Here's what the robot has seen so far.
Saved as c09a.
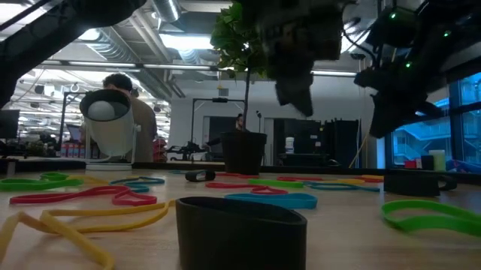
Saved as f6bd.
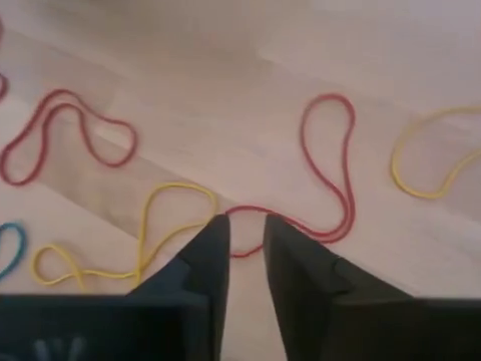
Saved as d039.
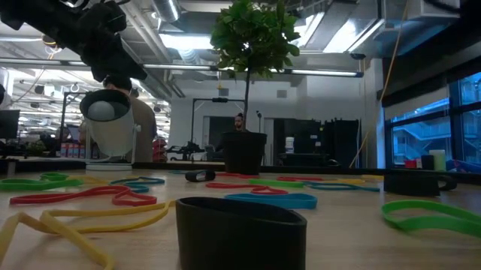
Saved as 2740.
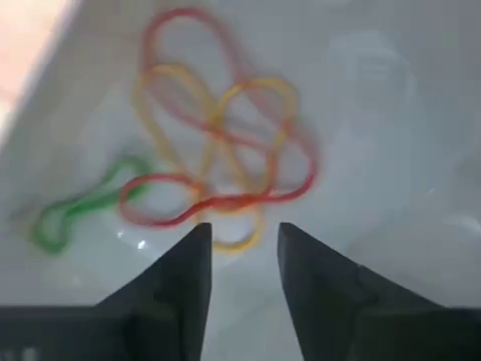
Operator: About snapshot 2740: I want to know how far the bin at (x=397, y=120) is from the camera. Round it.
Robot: 0.13 m.
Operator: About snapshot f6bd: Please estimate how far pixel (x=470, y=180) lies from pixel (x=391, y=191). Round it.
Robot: 0.04 m.
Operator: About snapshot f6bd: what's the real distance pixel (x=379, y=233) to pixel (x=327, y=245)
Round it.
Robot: 0.03 m.
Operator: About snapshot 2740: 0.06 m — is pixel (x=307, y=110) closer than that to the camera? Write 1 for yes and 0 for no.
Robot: 0
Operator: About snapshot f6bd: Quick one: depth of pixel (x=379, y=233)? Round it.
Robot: 0.19 m.
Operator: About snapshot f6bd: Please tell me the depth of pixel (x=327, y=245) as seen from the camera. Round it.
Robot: 0.19 m.
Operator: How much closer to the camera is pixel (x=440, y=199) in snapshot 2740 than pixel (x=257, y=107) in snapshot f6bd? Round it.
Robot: 0.07 m.
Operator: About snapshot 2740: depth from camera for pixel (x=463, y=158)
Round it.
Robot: 0.13 m.
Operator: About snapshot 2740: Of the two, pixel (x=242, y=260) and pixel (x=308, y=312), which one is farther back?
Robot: Pixel (x=242, y=260).
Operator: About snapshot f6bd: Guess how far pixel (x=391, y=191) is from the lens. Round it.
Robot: 0.19 m.
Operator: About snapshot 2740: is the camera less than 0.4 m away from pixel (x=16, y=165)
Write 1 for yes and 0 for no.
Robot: 1
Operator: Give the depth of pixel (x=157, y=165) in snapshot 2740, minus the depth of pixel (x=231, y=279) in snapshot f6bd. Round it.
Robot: -0.05 m.
